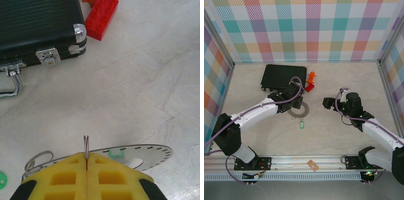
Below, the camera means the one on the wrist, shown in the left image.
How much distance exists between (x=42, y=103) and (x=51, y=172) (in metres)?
0.17

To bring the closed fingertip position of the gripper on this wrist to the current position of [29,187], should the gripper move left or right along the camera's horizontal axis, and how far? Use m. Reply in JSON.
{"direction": "left", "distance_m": 0.018}

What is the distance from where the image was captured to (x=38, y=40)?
7.10 inches

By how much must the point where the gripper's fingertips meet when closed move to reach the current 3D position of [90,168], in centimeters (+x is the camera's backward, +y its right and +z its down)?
(2.1, 0.4, -0.5)

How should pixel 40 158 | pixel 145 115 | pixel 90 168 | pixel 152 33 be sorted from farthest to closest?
pixel 152 33
pixel 145 115
pixel 40 158
pixel 90 168

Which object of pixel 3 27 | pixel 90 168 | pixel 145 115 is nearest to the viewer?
pixel 90 168

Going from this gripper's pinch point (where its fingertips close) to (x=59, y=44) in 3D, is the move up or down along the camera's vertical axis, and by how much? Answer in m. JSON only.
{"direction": "up", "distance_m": 0.101}

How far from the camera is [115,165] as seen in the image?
0.07 metres

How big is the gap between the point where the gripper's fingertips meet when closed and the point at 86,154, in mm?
10

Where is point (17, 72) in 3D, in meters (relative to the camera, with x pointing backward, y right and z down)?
(-0.205, -0.107, -0.036)

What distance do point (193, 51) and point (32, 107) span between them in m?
0.26

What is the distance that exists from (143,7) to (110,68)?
12.1 cm

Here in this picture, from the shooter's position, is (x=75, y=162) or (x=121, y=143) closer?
(x=75, y=162)

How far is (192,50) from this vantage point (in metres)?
0.27

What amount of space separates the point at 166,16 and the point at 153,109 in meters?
0.15

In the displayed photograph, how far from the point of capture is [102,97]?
0.24 metres

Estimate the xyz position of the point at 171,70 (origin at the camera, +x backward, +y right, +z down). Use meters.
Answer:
(-0.256, 0.107, -0.045)

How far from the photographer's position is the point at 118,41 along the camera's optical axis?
258 mm

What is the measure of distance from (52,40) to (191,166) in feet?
0.79

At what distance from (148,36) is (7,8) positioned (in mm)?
203

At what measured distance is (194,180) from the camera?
227 mm

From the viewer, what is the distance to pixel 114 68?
9.80 inches

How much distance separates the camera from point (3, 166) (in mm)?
209

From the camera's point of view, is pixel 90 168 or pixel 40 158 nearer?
pixel 90 168

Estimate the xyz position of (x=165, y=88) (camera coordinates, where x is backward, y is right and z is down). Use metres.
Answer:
(-0.249, 0.096, -0.017)

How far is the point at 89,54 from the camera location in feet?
0.82

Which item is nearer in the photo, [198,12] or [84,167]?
[84,167]
